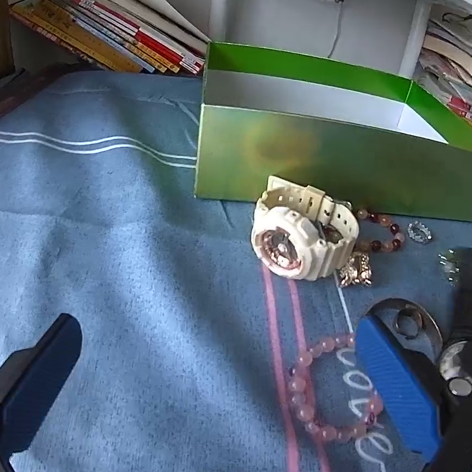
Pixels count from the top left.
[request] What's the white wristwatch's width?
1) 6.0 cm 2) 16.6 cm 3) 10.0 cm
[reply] 1
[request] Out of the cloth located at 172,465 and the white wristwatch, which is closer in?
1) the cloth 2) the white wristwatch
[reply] 1
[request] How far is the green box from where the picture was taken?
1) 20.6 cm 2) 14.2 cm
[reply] 1
